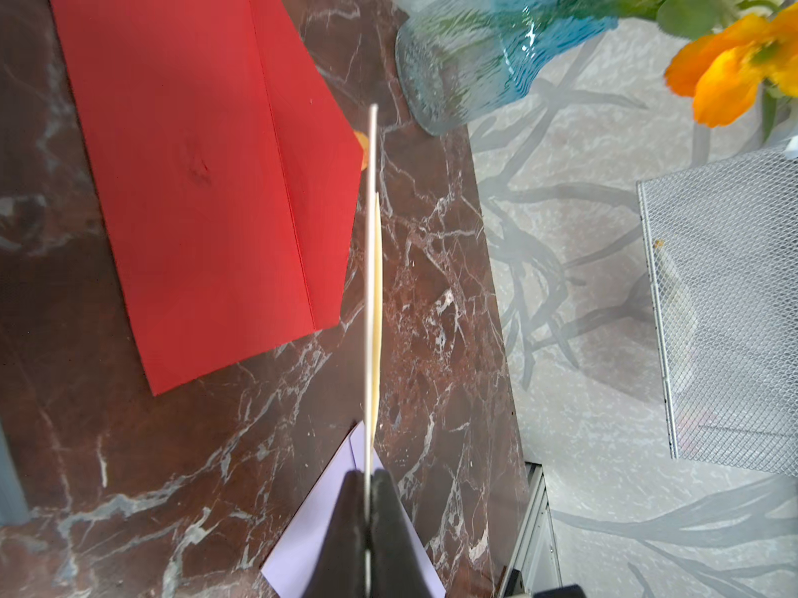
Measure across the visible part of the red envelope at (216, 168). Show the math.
True size ≈ 15.1 cm
Edges: (99, 198), (352, 134)
Size in the image = √((352 - 99)² + (198 - 134)²) = 261 px
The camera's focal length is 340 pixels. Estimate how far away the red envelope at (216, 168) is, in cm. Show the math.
Depth = focal length · true size / size in the image = 340 · 15.1 / 261 = 19.7 cm
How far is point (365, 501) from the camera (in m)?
0.08
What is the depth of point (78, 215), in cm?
14.6
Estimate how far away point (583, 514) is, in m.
0.64
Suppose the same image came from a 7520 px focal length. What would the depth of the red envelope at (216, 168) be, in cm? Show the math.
Depth = focal length · true size / size in the image = 7520 · 15.1 / 261 = 435.1 cm
